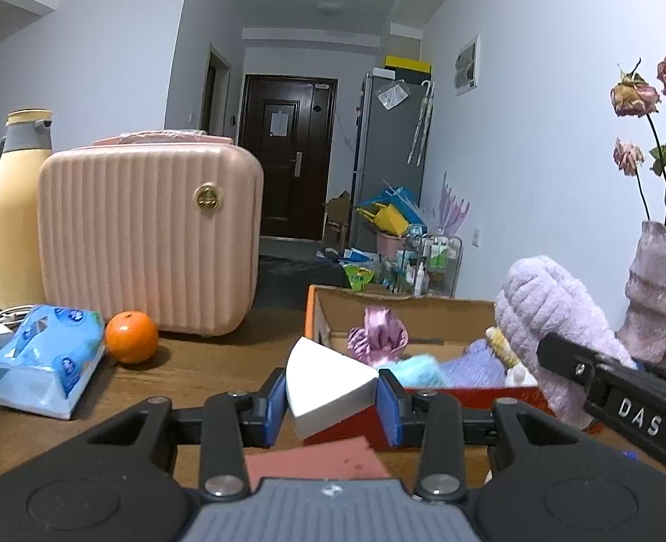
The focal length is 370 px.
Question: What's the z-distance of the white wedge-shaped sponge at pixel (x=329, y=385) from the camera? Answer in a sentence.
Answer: It's about 0.138m away.

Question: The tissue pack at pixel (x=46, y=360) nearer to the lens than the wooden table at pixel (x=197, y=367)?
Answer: yep

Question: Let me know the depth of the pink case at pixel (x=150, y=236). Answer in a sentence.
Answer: It's about 0.397m away.

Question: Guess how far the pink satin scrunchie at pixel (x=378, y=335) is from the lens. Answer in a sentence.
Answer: It's 0.401m away.

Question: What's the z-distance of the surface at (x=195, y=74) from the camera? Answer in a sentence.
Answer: It's 2.749m away.

